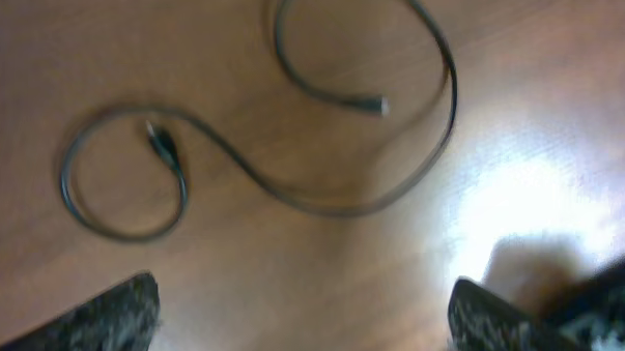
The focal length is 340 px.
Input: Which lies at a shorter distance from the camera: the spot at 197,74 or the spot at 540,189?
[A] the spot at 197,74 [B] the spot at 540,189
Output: A
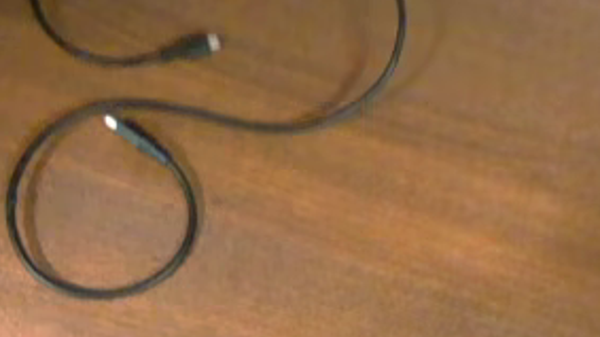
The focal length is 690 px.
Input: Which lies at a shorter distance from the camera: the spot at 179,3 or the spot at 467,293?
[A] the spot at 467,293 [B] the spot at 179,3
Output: A
